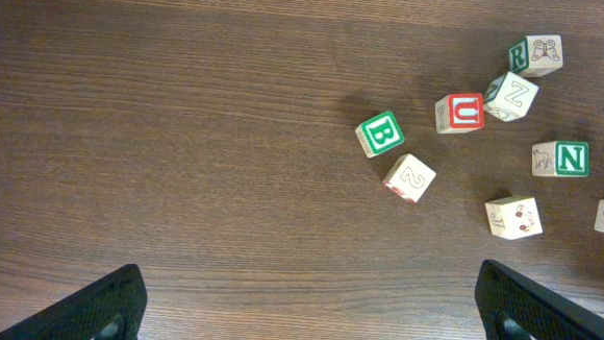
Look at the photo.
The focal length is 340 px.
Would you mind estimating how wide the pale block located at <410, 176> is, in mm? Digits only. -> 33
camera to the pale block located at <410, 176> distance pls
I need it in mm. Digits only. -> 288
